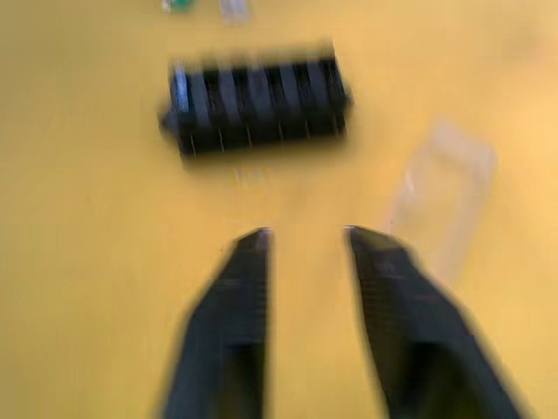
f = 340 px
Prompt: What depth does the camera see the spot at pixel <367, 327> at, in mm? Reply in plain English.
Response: The camera is separated from the spot at pixel <367, 327> by 82 millimetres.

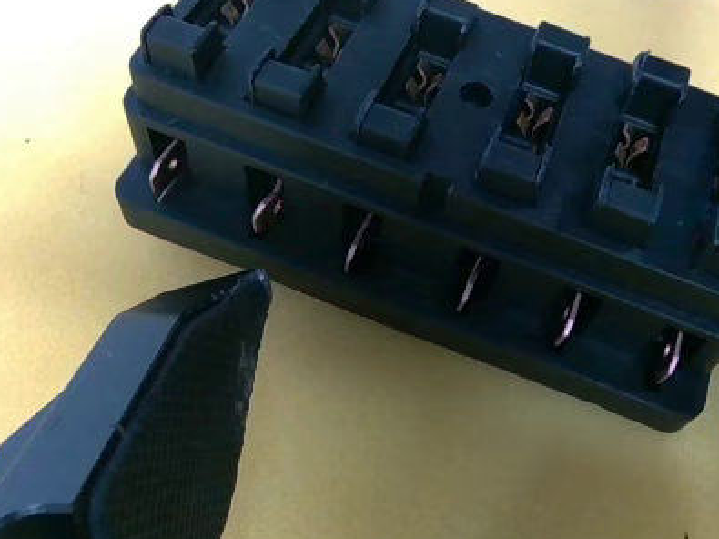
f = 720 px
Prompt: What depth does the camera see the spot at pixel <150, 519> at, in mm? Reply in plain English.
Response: The camera is separated from the spot at pixel <150, 519> by 68 millimetres.

